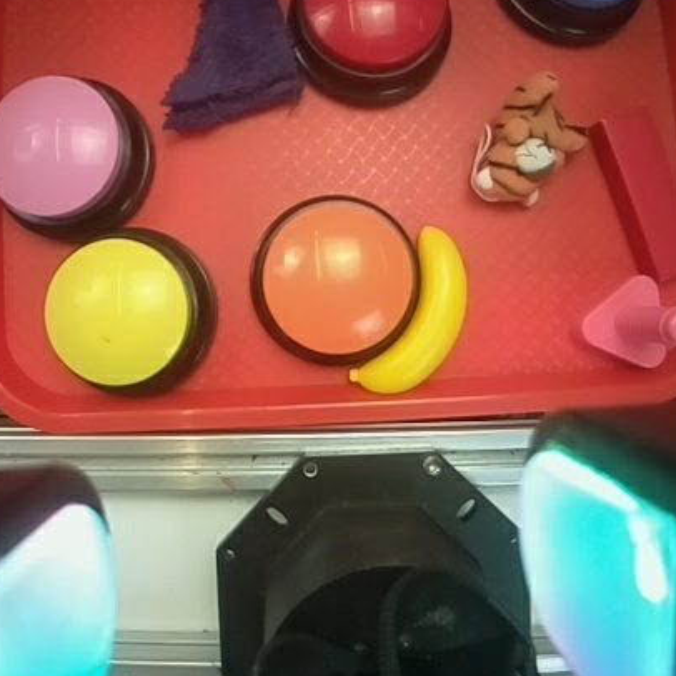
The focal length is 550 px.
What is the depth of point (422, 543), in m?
0.226
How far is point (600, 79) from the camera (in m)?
0.305
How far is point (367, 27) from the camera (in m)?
0.266
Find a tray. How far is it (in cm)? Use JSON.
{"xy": [2, 378], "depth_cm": 28.6}
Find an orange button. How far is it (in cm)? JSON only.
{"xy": [335, 275], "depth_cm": 26.3}
